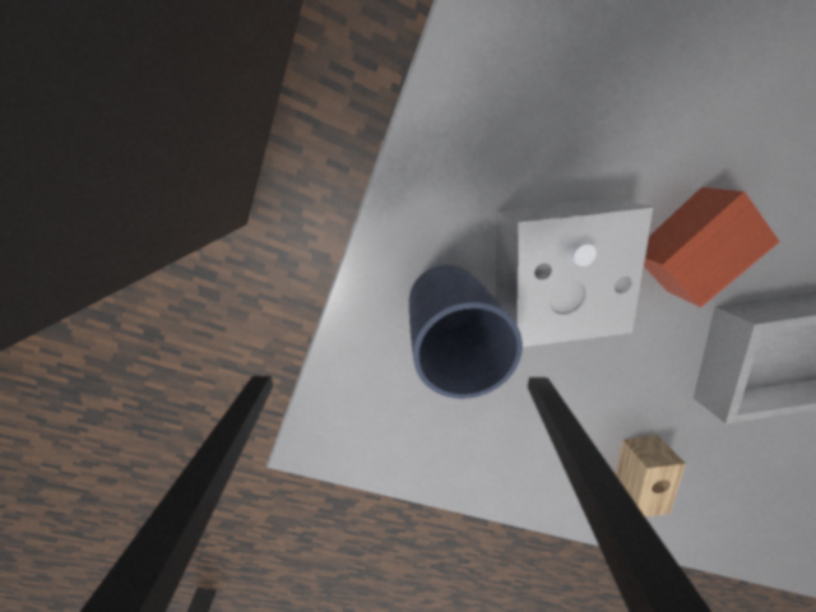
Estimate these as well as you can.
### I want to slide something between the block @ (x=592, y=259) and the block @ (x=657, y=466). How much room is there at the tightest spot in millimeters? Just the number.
155

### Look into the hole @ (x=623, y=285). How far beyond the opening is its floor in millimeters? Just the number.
5

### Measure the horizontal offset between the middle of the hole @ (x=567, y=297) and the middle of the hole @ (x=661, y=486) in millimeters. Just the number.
236

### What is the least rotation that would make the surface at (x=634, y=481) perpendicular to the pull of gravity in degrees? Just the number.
90

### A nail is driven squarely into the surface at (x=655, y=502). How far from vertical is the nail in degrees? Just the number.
0

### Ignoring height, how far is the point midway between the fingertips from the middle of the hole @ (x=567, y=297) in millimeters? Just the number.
114

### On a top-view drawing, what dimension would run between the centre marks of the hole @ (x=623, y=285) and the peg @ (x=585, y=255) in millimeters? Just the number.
43

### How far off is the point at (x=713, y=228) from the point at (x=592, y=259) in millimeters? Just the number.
97

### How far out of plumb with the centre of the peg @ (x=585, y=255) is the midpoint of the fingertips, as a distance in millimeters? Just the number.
116

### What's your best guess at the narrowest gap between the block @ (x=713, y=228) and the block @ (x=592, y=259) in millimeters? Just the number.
23

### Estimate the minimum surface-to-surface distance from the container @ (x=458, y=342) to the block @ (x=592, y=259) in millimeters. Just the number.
10

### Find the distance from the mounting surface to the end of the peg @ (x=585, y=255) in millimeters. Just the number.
10

